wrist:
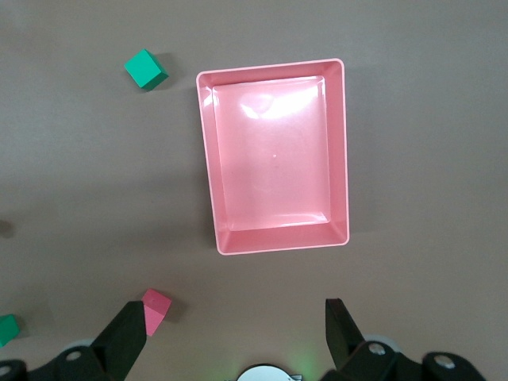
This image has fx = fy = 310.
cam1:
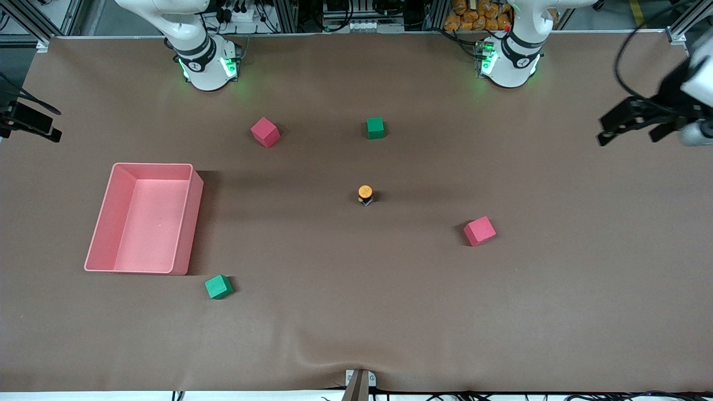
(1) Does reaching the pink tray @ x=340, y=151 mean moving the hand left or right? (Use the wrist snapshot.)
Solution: Right
